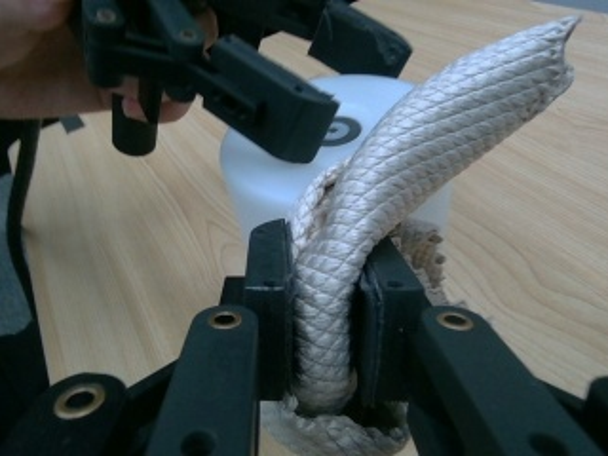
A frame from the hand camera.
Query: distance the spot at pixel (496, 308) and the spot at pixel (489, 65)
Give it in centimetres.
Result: Best guess: 17.7 centimetres.
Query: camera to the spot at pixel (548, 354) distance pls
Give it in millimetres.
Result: 202 millimetres from the camera.
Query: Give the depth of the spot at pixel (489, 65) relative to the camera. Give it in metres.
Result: Approximately 0.075 metres.
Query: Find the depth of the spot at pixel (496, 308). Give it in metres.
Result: Roughly 0.222 metres from the viewpoint.
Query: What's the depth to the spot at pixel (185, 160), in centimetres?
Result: 36.4 centimetres or so.
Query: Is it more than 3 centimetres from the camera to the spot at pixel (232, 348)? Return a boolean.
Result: true
